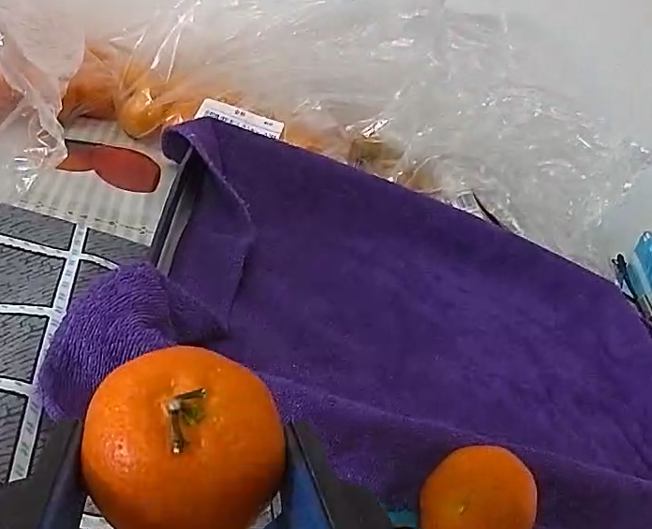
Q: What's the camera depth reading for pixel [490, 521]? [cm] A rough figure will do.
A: 16
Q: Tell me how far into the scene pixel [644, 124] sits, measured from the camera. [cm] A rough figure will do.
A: 55
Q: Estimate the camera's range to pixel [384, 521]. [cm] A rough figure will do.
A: 9
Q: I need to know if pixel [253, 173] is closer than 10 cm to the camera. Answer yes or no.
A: No.
